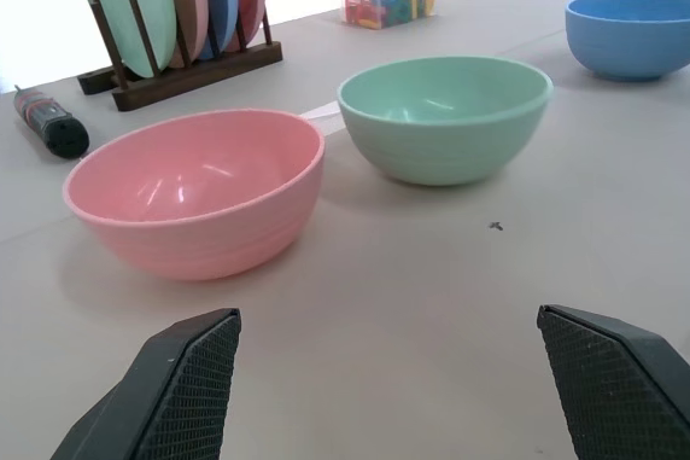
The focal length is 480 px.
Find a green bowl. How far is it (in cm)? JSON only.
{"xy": [439, 98], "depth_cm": 37.4}
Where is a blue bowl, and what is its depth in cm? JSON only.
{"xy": [606, 27], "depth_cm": 40.3}
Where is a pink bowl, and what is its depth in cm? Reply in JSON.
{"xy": [200, 196], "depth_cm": 31.9}
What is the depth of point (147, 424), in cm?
6.1
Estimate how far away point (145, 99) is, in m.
0.538
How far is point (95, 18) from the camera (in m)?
0.475
